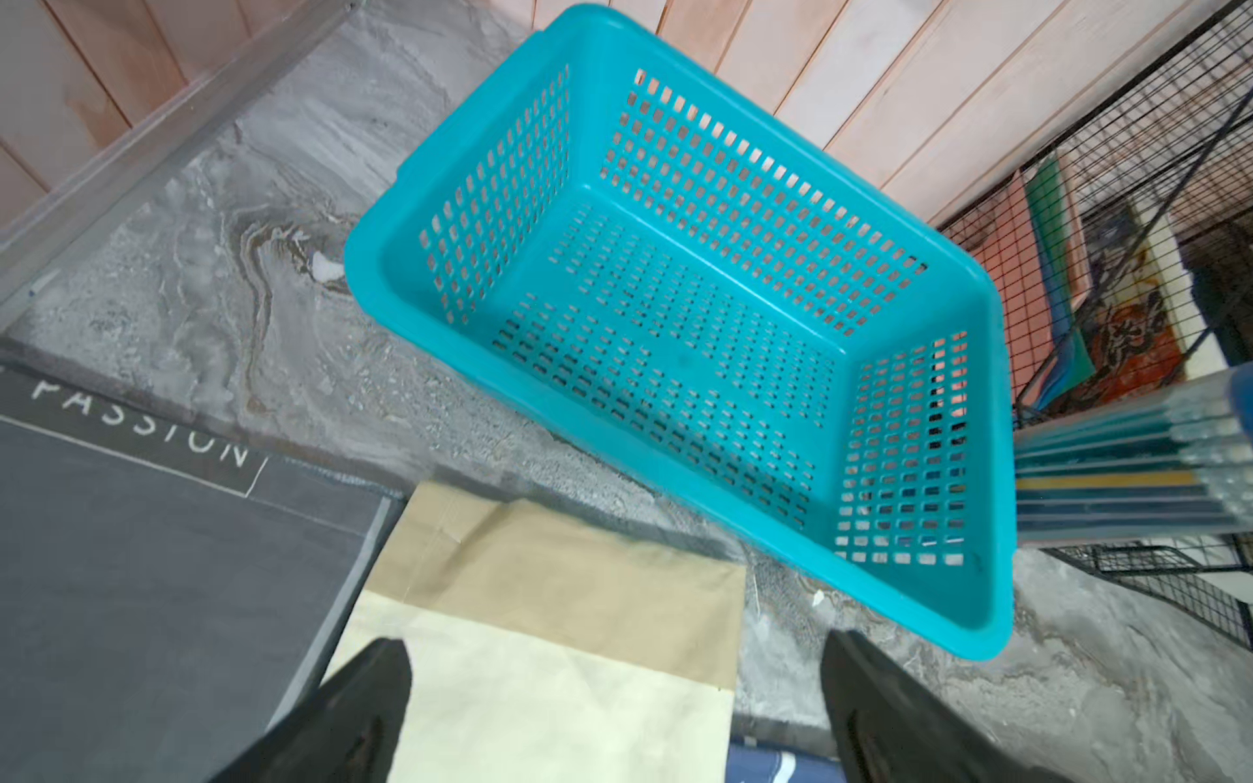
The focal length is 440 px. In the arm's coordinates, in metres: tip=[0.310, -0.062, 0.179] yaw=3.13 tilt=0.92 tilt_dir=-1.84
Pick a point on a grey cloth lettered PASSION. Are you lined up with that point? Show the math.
Grey cloth lettered PASSION: at (136, 576)
Going straight down, the gripper lands at: (521, 621)
Error right in the image ≈ -0.171 m
Error up in the image ≈ 0.019 m
Image right, in the arm's axes = (cos(yaw), sin(yaw)) = (cos(3.13), sin(3.13)) = (-1.000, 0.012)
Image up, in the arm's axes = (-sin(yaw), cos(yaw)) = (-0.012, -1.000)
Move = error right * image right + error up * image up = -0.171 * (-1.000, 0.012) + 0.019 * (-0.012, -1.000) = (0.171, -0.021) m
Target = tip + move = (0.310, -0.062) + (0.171, -0.021) = (0.481, -0.083) m
Length of the move = sqrt(0.171^2 + (-0.021)^2) = 0.172 m
Lined up (within 0.02 m)? 0.172 >= 0.02, so no
